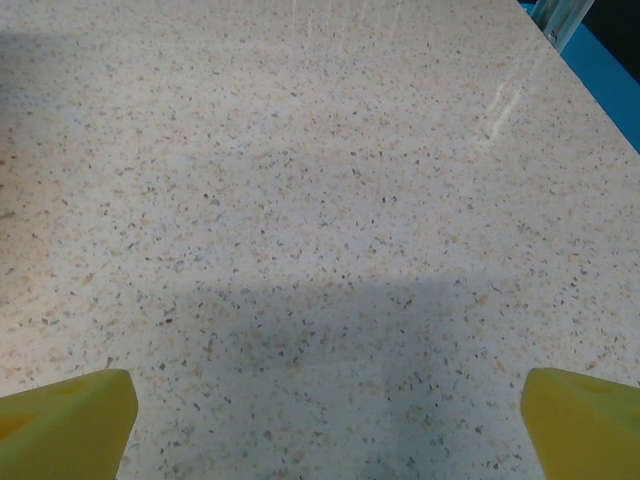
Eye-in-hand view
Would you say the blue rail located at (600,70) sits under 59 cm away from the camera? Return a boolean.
true
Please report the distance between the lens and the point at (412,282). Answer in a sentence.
I'd say 19.8 cm.
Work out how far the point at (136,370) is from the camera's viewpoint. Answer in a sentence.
The camera is 16.0 cm from the point at (136,370).
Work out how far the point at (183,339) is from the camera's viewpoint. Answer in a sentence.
It's 16.9 cm away.
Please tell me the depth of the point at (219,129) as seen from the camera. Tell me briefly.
24.4 cm or so.
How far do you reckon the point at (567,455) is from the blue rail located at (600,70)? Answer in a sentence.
It comes to 42.7 cm.
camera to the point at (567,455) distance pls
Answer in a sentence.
I'd estimate 7.8 cm.
